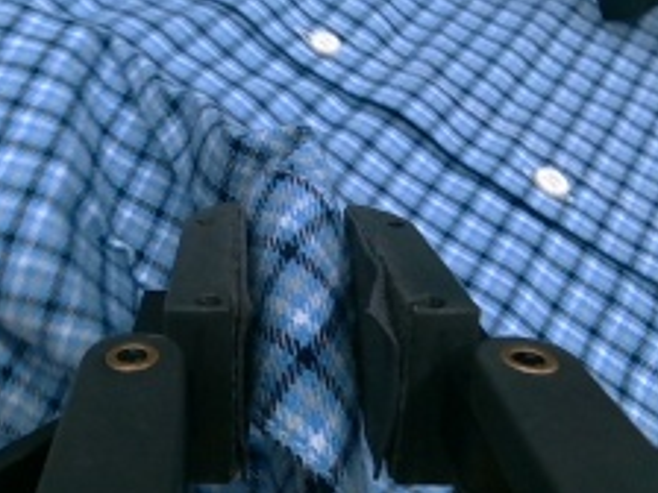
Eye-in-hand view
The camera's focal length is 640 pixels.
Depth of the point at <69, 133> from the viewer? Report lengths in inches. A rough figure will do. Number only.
6

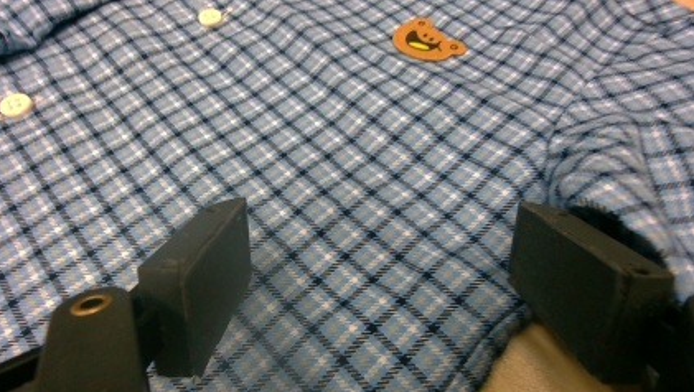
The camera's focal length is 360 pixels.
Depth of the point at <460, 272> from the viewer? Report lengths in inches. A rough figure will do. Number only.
4

